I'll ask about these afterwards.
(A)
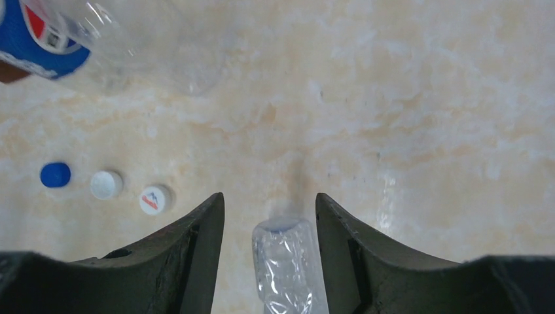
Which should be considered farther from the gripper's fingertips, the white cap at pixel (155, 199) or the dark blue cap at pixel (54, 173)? the dark blue cap
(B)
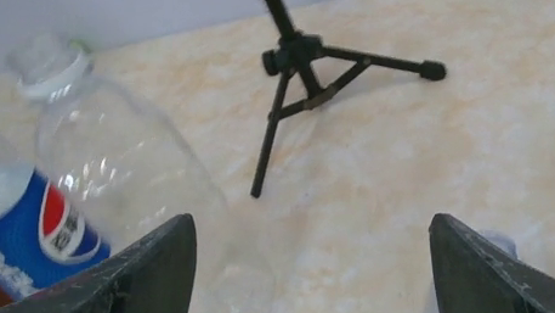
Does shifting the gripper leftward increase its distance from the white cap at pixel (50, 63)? no
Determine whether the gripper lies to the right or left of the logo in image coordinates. right
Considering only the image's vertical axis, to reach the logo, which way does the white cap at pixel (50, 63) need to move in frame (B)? down
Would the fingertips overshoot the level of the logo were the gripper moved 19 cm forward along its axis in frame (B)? yes
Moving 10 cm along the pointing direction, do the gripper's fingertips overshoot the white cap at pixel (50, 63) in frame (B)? yes
